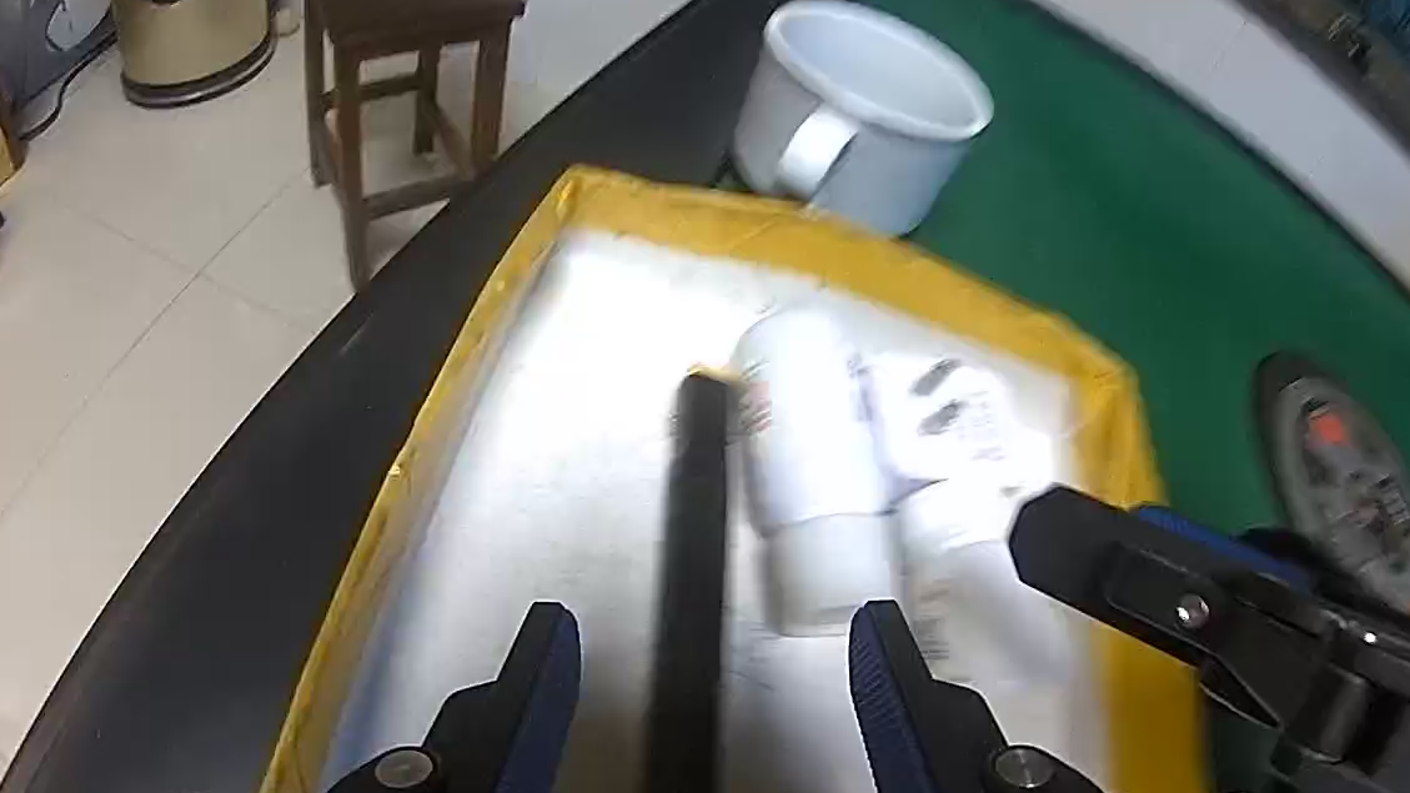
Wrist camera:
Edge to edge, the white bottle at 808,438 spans 3.0 cm.
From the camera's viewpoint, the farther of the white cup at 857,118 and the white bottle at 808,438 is the white cup.
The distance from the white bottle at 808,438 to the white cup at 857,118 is 10.7 cm.
